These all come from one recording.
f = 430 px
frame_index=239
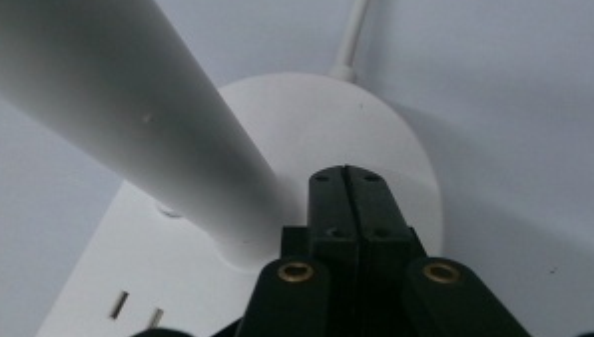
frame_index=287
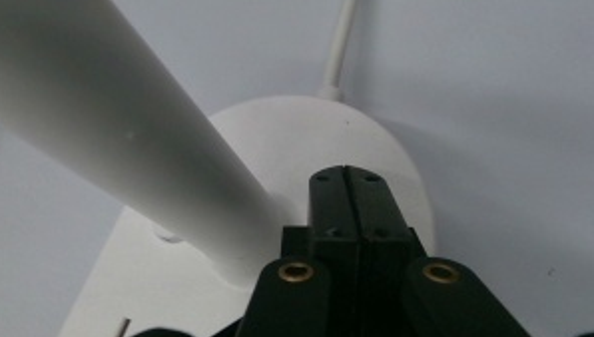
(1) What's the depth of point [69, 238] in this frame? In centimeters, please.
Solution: About 18 cm
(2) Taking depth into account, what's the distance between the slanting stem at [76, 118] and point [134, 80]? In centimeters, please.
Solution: About 1 cm
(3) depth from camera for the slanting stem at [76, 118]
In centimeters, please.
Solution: About 6 cm
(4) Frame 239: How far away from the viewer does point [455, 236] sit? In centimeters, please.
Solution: About 14 cm
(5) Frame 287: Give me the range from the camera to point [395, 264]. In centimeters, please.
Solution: About 7 cm
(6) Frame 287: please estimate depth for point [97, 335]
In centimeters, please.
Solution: About 12 cm
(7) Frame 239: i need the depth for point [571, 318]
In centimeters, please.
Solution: About 12 cm
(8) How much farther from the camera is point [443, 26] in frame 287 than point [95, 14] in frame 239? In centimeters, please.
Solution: 13 cm
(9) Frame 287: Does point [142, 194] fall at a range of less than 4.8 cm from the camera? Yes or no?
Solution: No
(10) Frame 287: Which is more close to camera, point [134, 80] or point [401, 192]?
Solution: Point [134, 80]
